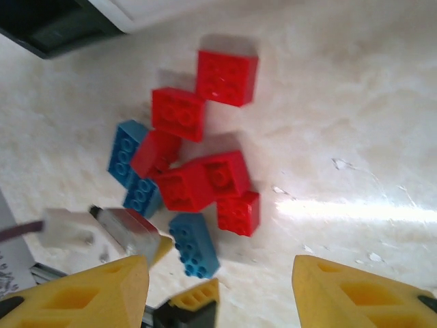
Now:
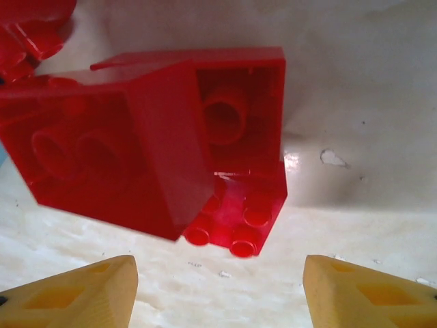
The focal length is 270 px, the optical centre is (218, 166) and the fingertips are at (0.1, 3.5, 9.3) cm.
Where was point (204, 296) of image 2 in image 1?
[248, 276]
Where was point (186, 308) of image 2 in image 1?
[242, 287]
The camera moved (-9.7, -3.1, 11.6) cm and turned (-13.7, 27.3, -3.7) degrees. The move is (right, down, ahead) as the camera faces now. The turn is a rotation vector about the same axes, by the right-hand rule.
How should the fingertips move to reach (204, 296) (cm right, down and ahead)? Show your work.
Same point in image 1: (248, 276)
Lens distortion: small
Without the rotation = (248, 276) rotated by (13.7, -27.3, 3.7) degrees = (111, 207)
Parallax in x = 111 - 204 = -93 px
Pixels from centre = 111 - 218 = -107 px
Depth = (focal length × move right - pixels from centre × move ahead) / parallax = (270 × (-9.7) - (-107) × 11.6) / (-93) = (-2619 - (-1241.2)) / (-93) = -1377.8 / (-93) = 14.8 cm
Right of the camera = (x - centre x) × depth / focal length = (204 - 218) × 14.8 / 270 = -0.8 cm
Down from the camera = (y - centre y) × depth / focal length = (296 - 166) × 14.8 / 270 = 7.1 cm
Offset = (right, down, depth) - fingertips = (-0.8, 7.1, 14.8) - (0.1, 3.5, 9.3) = (-0.9, 3.6, 5.5) cm
Between the fingers? no
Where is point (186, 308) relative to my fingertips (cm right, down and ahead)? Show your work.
Same point in image 1: (242, 287)
Lens distortion: small
Without the rotation = (242, 287) rotated by (13.7, -27.3, 3.7) degrees = (104, 218)
Parallax in y = 218 - 308 = -90 px
Pixels from centre = 218 - 166 = 52 px
Depth = (focal length × move down - pixels from centre × move ahead) / parallax = (270 × (-3.1) - 52 × 11.6) / (-90) = (-837 - 603.2) / (-90) = -1440.2 / (-90) = 16.0 cm
Right of the camera = (x - centre x) × depth / focal length = (186 - 218) × 16.0 / 270 = -1.9 cm
Down from the camera = (y - centre y) × depth / focal length = (308 - 166) × 16.0 / 270 = 8.4 cm
Offset = (right, down, depth) - fingertips = (-1.9, 8.4, 16.0) - (0.1, 3.5, 9.3) = (-2.0, 4.9, 6.7) cm
Between the fingers? no
